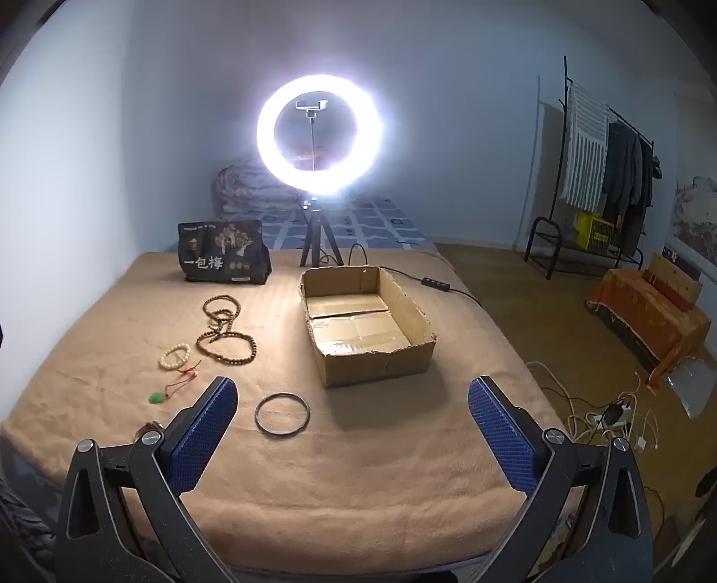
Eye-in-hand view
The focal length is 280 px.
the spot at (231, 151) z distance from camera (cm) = 136.4
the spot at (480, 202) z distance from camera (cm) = 183.5
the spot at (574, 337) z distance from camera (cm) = 102.2
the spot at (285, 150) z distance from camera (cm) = 52.7
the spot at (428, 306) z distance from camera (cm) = 56.9
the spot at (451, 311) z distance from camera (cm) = 55.9
